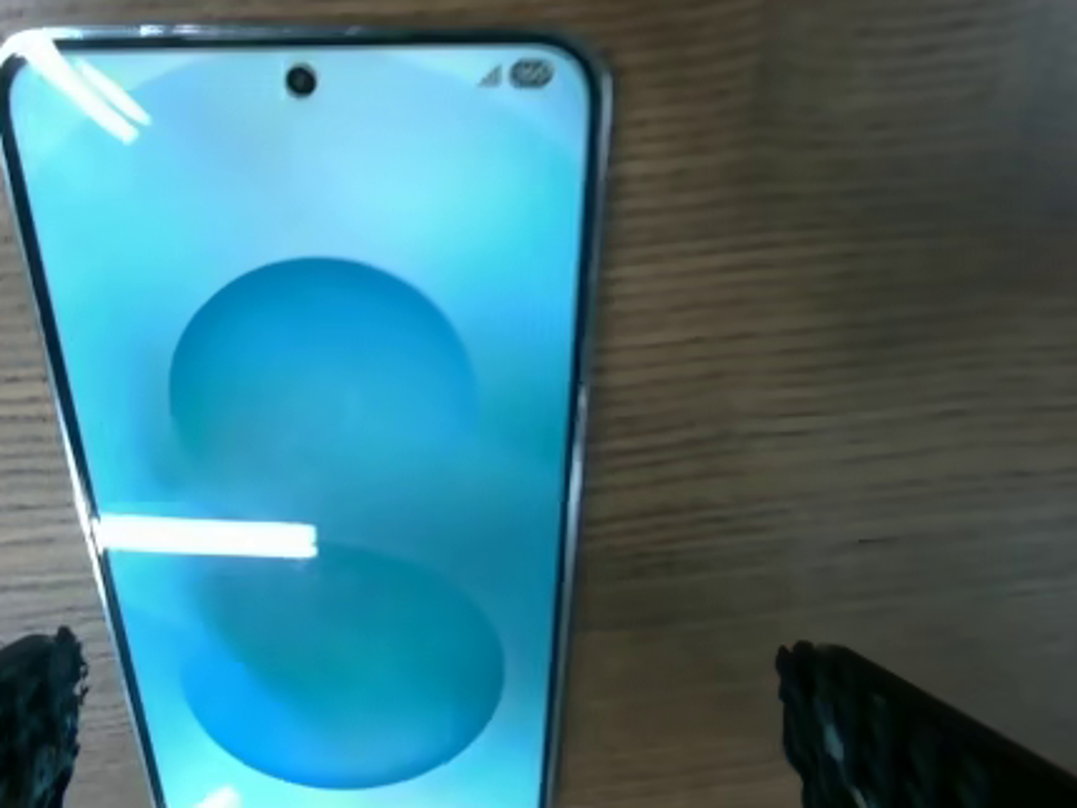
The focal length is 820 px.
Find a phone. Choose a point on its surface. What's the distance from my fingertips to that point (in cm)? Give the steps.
Where the fingertips would meet: pixel (438, 681), depth ≈ 9.5 cm
Phone: pixel (307, 194), depth ≈ 10.4 cm
Forward = object depth - fingertip depth = 10.4 - 9.5 = 0.9 cm
Right of the fingertips ≈ -1.7 cm
Down from the fingertips ≈ -5.9 cm
Straight-line distance = √(forward² + right² + down²) = √(0.9² + (-1.7)² + (-5.9)²) = 6.2 cm
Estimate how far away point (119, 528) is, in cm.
12.2
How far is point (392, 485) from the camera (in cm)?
12.2
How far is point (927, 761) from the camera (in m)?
0.074
